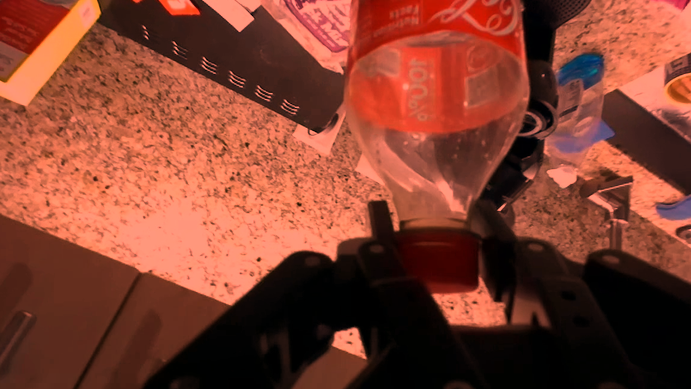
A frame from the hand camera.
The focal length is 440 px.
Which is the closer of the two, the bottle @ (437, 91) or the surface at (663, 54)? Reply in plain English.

The bottle @ (437, 91) is closer to the camera.

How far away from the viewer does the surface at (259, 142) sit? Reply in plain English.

I'd say 0.725 metres.

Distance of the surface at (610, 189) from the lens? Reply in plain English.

0.956 metres from the camera.

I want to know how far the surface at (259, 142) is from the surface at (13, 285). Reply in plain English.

Around 0.449 metres, point to point.

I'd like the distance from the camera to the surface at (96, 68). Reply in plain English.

Somewhere near 0.650 metres.

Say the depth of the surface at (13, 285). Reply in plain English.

0.312 metres from the camera.

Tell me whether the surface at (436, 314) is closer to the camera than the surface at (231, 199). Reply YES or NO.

YES

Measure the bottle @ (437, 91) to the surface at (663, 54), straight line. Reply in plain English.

My estimate is 0.741 metres.

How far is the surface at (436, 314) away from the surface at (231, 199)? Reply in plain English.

I'd say 0.623 metres.

